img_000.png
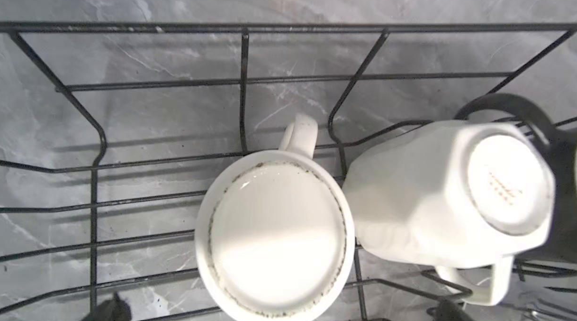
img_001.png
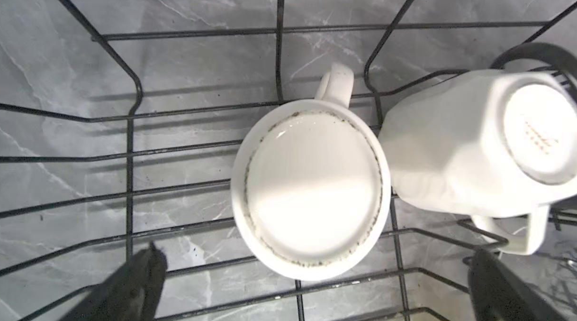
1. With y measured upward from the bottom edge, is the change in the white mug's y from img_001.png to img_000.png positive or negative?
negative
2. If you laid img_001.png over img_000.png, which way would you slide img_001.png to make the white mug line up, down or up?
down
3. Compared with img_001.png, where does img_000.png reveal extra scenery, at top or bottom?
top
